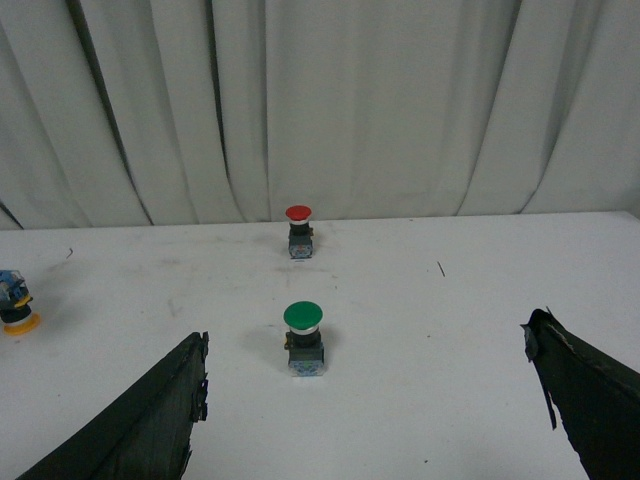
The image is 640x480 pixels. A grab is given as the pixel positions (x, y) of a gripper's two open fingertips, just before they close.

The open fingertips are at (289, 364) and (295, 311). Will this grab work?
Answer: Yes

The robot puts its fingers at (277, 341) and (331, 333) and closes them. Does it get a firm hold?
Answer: Yes

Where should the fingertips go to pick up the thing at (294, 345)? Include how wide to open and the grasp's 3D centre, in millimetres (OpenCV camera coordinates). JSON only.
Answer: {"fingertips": [[275, 336], [333, 336]], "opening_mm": 58, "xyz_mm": [-16, 92, 401]}

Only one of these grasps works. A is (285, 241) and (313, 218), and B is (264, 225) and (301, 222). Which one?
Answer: A

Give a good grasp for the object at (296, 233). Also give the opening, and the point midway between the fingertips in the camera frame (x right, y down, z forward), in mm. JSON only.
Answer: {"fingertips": [[280, 230], [318, 228]], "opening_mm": 56, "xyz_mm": [-31, -23, 596]}

